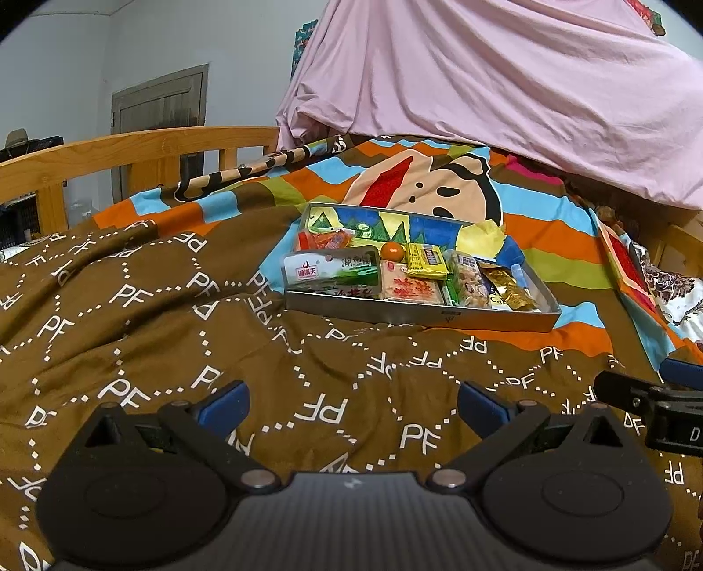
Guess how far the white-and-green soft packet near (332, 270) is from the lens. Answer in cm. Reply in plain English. 32.0 cm.
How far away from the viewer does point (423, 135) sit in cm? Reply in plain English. Its depth is about 74.7 cm.
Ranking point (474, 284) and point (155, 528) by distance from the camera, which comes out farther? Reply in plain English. Farther: point (474, 284)
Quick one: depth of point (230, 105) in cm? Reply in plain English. Roughly 116.9 cm from the viewpoint.
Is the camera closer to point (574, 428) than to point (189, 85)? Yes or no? yes
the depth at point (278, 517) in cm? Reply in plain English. About 4.8 cm from the camera.
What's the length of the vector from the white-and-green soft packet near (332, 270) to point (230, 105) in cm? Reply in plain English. My estimate is 131.1 cm.
